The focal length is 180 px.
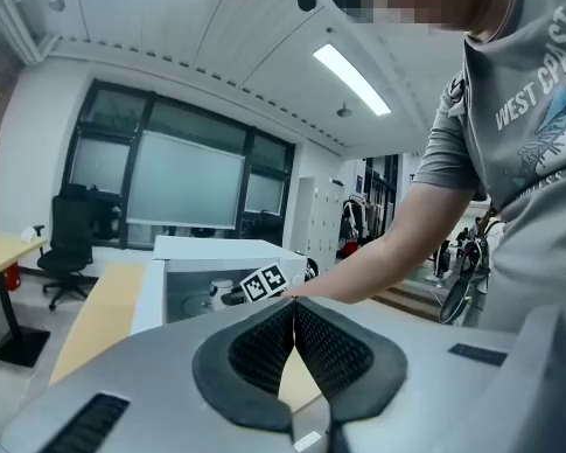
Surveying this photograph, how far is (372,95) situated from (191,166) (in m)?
2.63

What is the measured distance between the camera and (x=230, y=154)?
9.128ft

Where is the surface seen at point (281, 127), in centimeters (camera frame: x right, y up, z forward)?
(-3.6, 175.5, 284.1)

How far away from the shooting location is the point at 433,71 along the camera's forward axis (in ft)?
3.58

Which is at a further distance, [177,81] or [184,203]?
[184,203]

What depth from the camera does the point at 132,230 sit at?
2.11 metres

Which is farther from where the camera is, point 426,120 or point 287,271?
point 426,120

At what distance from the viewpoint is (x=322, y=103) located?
7.525ft

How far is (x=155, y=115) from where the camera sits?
6.600 feet

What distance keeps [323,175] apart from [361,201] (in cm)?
121.2

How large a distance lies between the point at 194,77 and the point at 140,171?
1.50 meters

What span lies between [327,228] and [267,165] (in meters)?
1.65

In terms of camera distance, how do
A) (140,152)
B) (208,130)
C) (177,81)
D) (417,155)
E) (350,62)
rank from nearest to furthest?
(350,62), (177,81), (140,152), (208,130), (417,155)

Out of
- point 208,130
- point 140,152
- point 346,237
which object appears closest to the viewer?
point 140,152

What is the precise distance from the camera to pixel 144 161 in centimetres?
203.2

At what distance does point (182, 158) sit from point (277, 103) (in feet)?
5.73

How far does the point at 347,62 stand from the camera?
1.09 metres

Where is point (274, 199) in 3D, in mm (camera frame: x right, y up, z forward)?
(-161, 530, 3362)

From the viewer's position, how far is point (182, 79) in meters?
1.72

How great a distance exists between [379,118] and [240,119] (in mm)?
2348

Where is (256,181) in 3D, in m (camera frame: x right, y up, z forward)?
(-0.490, 0.807, 3.084)

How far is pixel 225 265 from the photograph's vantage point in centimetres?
46.3
